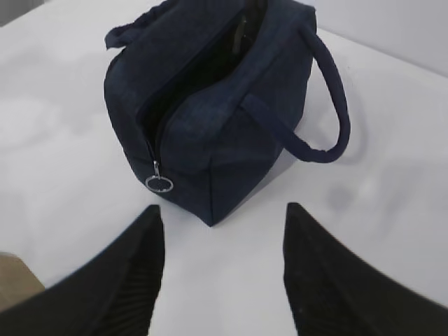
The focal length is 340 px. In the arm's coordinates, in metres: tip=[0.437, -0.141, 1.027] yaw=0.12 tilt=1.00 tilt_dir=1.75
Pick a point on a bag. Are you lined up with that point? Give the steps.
Bag: at (231, 140)
Going straight down, the gripper lands at: (241, 324)
Error right in the image ≈ 0.001 m
Error up in the image ≈ 0.130 m
Image right, in the arm's axes = (cos(yaw), sin(yaw)) = (cos(0.12), sin(0.12)) = (0.993, 0.120)
Image up, in the arm's axes = (-sin(yaw), cos(yaw)) = (-0.120, 0.993)
Move = error right × image right + error up × image up = 0.001 × (0.993, 0.120) + 0.130 × (-0.120, 0.993) = (-0.015, 0.129) m
Goal = tip + move = (0.437, -0.141) + (-0.015, 0.129) = (0.422, -0.012) m
Length of the move = √((-0.015)² + 0.129²) = 0.130 m
Lined up (within 0.02 m)? 0.130 ≥ 0.02, so no
